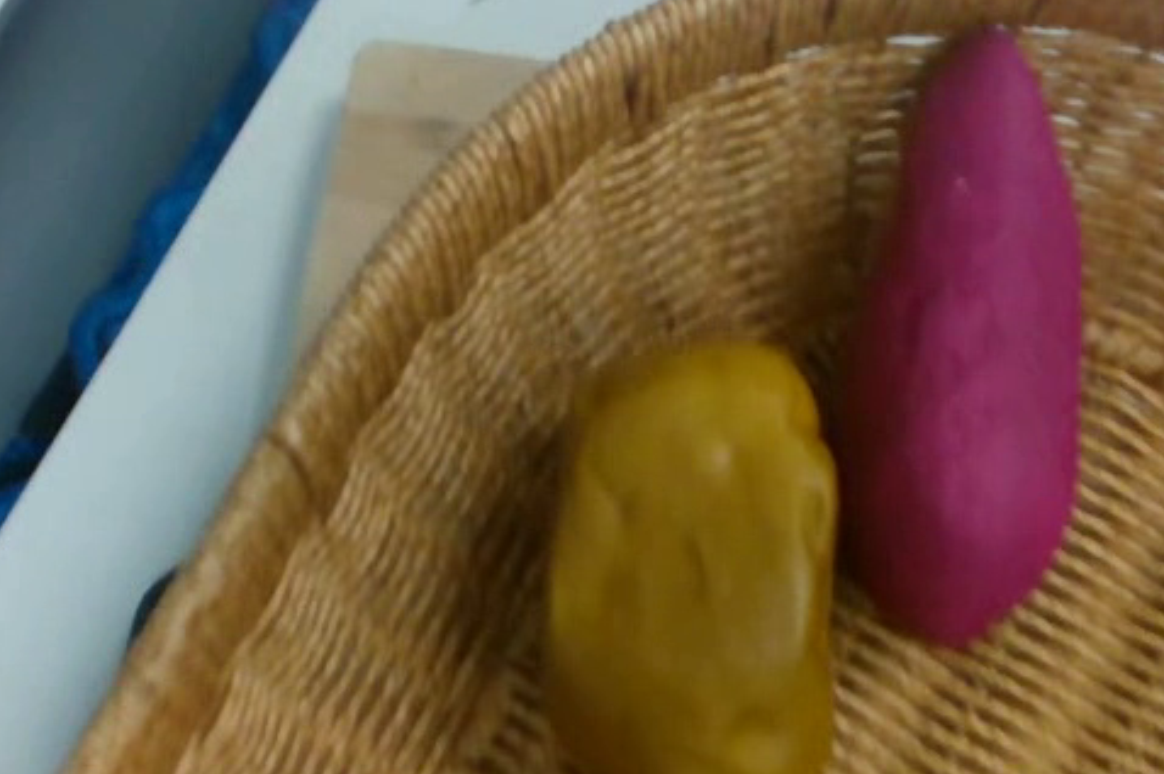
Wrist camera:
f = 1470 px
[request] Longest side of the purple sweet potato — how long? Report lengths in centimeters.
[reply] Roughly 11.5 centimeters at its longest.
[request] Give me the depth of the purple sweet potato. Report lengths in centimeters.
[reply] Roughly 26.4 centimeters from the viewpoint.
